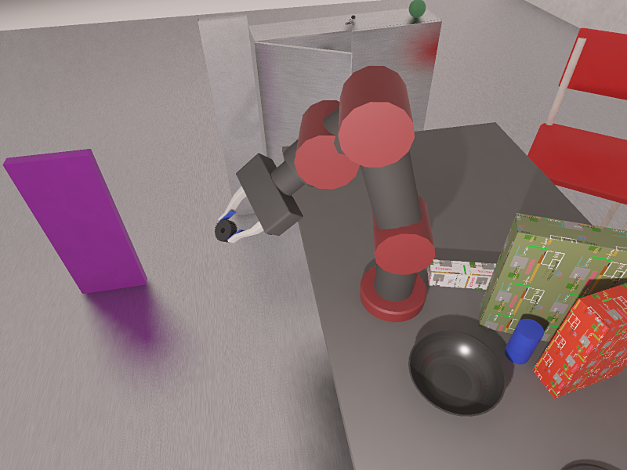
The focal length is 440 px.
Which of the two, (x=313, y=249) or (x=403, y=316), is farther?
(x=313, y=249)

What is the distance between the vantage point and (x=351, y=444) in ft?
2.462

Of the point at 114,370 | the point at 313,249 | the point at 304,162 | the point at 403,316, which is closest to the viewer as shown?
the point at 304,162

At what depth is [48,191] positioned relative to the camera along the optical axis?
4.919 feet

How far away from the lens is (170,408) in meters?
1.497

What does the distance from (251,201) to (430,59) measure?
56.66 inches

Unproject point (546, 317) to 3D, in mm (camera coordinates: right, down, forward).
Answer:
(446, 158, 840)

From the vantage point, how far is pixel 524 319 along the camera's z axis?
82.2 cm

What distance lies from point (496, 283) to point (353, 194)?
0.520 m

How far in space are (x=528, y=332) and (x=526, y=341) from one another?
16 millimetres

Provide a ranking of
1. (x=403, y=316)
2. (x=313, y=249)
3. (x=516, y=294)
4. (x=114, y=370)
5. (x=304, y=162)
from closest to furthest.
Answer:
1. (x=304, y=162)
2. (x=516, y=294)
3. (x=403, y=316)
4. (x=313, y=249)
5. (x=114, y=370)

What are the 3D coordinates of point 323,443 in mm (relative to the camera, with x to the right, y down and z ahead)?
(31, 667, 1403)

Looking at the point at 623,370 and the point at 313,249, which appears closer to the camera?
the point at 623,370

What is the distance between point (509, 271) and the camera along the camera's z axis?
78.8cm

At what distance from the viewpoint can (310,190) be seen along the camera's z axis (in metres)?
1.255

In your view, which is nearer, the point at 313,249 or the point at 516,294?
the point at 516,294

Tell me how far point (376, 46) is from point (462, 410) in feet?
4.908

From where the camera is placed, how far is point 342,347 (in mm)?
887

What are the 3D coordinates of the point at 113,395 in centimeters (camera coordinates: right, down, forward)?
(-69.9, 56.2, 153.4)

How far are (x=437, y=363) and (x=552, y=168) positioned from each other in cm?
116.2

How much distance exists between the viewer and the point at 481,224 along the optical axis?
1.138 meters

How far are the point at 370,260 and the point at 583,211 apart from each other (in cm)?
165.1

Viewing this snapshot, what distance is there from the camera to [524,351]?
0.819 meters
